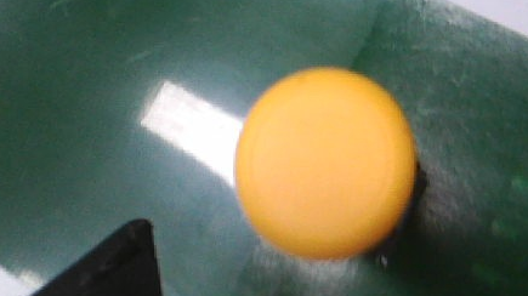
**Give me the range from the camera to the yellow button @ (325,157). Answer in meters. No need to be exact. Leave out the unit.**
0.12

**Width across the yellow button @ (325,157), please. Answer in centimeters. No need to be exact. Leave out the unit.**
4

